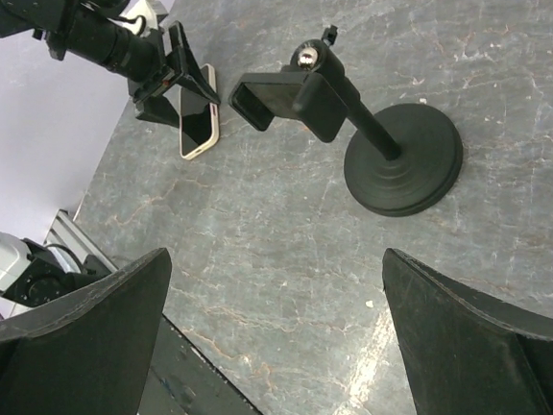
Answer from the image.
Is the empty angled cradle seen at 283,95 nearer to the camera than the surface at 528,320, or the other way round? the surface at 528,320
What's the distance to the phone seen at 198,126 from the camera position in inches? about 22.1 in
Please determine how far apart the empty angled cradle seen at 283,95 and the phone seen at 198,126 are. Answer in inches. about 14.4 in
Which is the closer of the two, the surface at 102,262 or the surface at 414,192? the surface at 414,192
